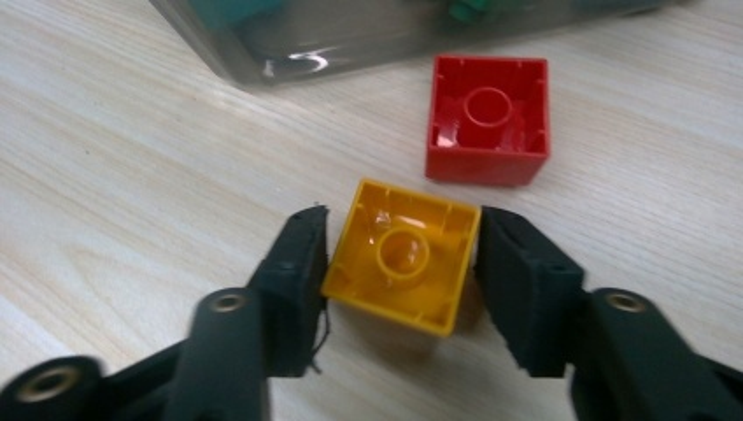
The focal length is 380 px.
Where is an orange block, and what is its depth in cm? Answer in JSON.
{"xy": [395, 276], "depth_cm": 8.0}
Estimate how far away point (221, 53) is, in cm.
11.6
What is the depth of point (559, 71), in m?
0.13
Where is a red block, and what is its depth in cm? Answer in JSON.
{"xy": [488, 125], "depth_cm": 10.4}
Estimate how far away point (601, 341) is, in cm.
5.8
